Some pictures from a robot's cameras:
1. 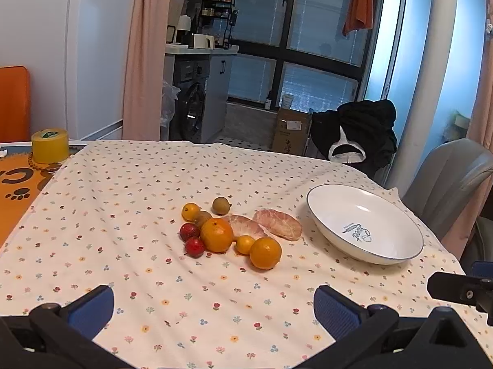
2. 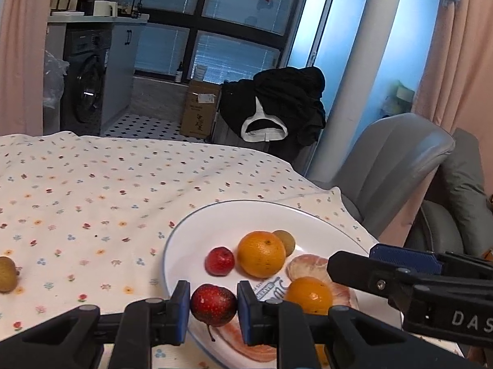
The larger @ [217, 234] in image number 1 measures 39mm across.
